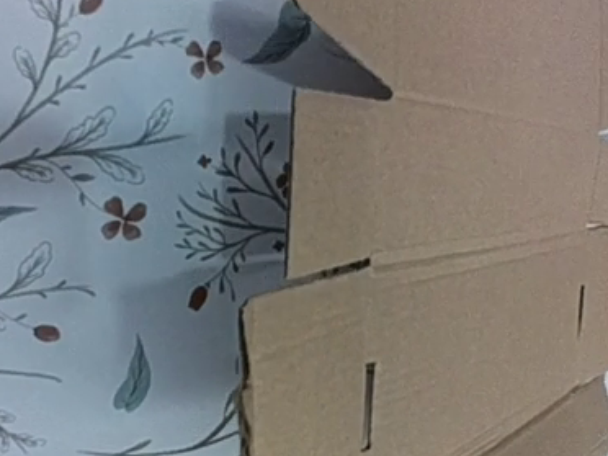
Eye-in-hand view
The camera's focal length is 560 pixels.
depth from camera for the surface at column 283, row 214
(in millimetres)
186 mm.
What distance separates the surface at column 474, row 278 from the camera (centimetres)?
20.0 cm.
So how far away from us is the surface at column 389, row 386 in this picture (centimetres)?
17.2 cm.
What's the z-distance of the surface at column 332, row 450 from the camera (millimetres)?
153 mm.
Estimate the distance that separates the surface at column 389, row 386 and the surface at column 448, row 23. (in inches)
4.7 in.
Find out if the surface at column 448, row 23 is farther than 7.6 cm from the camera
Yep.
